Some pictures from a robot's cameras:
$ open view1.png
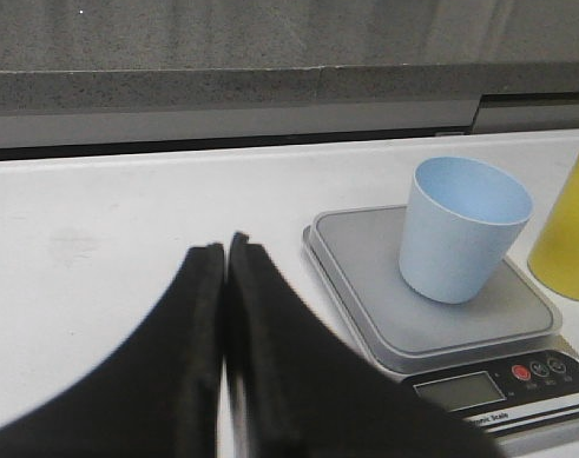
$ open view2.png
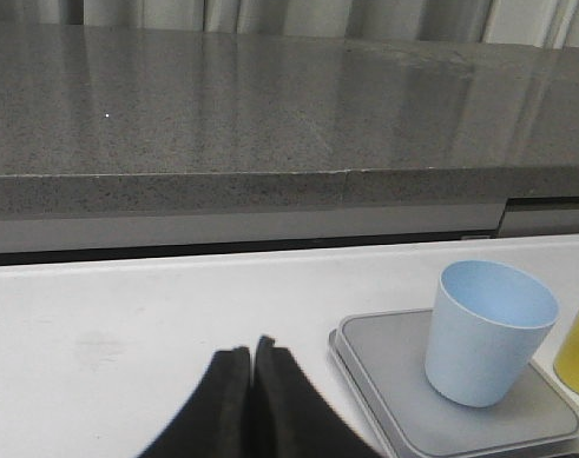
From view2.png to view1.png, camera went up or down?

down

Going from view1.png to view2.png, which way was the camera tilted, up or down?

up

